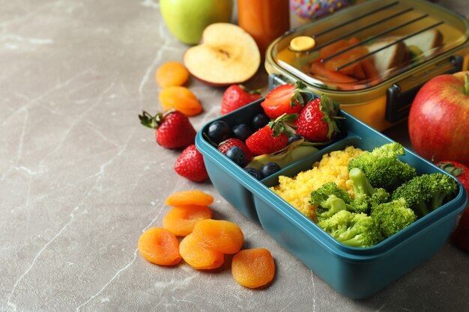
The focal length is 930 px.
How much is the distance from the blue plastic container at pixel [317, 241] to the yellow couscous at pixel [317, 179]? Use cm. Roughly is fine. 7
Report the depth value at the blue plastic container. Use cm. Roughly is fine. 60
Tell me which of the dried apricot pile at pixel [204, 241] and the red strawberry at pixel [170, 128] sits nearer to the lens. dried apricot pile
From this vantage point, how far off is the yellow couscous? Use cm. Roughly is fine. 66
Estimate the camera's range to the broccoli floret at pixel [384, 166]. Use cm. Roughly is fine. 64
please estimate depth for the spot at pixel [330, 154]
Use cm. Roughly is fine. 69
